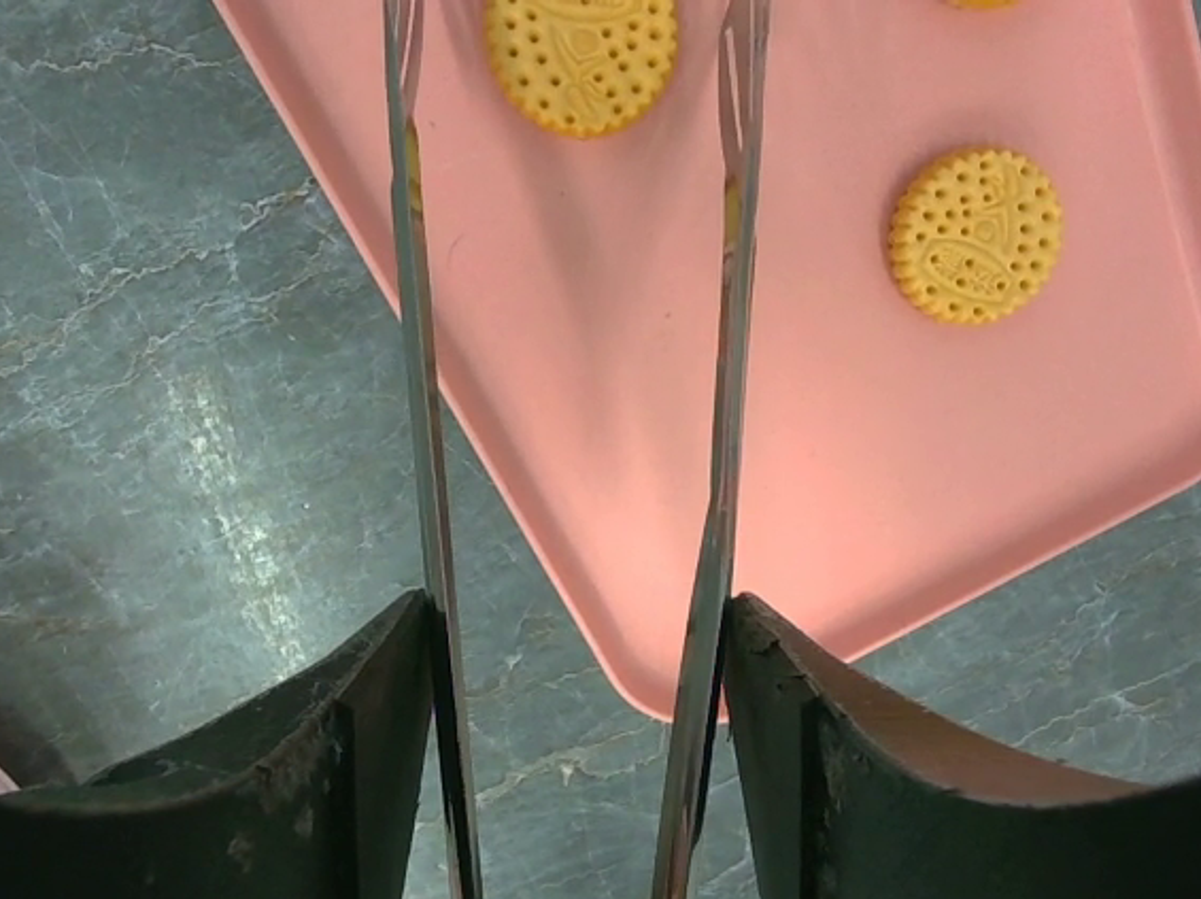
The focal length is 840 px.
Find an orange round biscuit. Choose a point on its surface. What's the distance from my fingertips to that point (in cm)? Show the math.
Where the fingertips would meet: pixel (577, 611), depth ≈ 14.9 cm
Orange round biscuit: pixel (581, 64), depth ≈ 20.7 cm
Forward = object depth − fingertip depth = 20.7 − 14.9 = 5.8 cm
Right of the fingertips ≈ 0.0 cm
Down from the fingertips ≈ -13.0 cm
Straight-line distance = √(forward² + right² + down²) = √(5.8² + 0.0² + (-13.0)²) = 14.2 cm
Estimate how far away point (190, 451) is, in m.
0.236
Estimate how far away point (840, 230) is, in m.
0.234
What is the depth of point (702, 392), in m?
0.244
